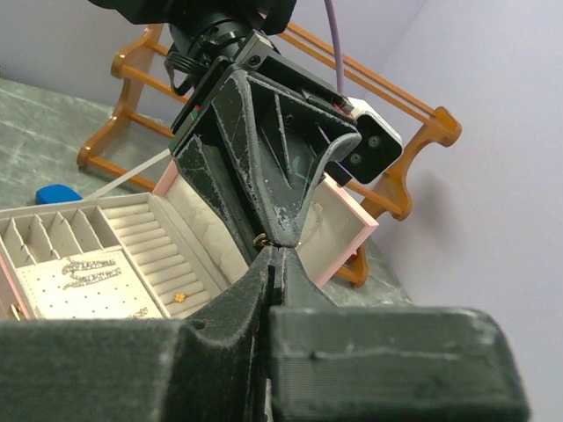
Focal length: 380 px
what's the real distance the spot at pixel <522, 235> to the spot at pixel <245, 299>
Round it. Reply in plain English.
It's about 25 inches.
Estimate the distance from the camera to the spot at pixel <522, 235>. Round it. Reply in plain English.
I'd estimate 23 inches.
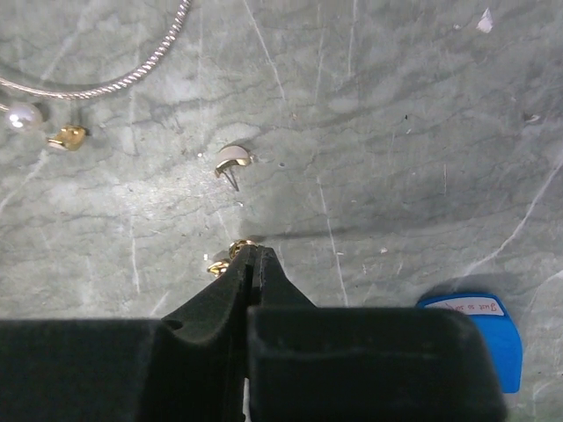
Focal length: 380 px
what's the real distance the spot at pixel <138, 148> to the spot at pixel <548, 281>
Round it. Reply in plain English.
It's about 7 inches.
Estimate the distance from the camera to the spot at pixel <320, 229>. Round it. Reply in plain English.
I'd estimate 6 inches.
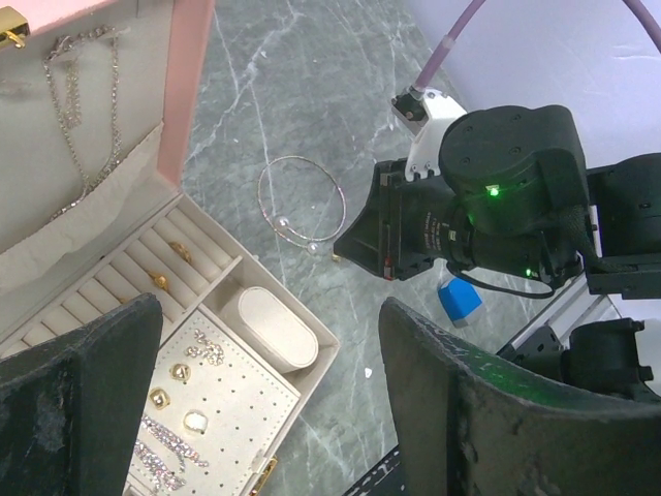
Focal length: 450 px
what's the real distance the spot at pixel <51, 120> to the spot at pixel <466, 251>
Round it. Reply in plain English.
It's about 11 inches.
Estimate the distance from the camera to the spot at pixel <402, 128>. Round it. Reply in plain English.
I'd estimate 25 inches.
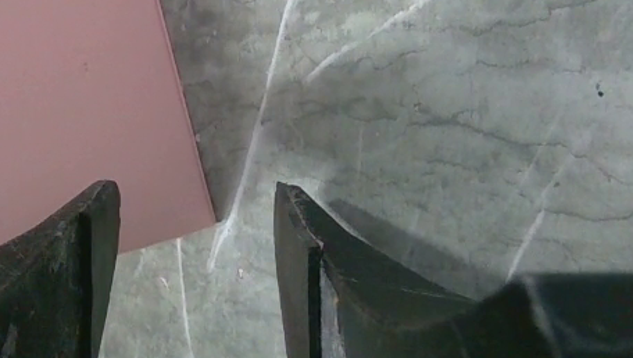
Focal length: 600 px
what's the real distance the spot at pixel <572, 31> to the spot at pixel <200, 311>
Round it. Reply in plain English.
It's about 6 inches.
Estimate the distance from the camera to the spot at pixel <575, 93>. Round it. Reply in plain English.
I'd estimate 4 inches.
